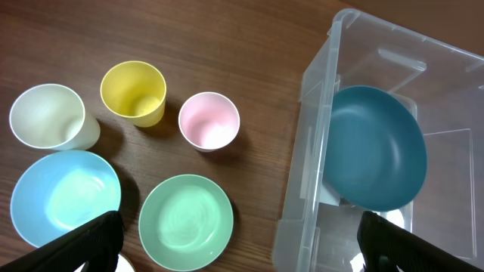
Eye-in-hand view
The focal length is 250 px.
Which way, right or left, should the white cup at (53, 123) be shifted to be centred horizontally in the image?
right
Does the container at (373, 54) lie within 0.3 m of the gripper's fingertips in a direct line?
no
Which horizontal direction in the frame leads the pink cup at (209, 118) to the white cup at (53, 123)?
left
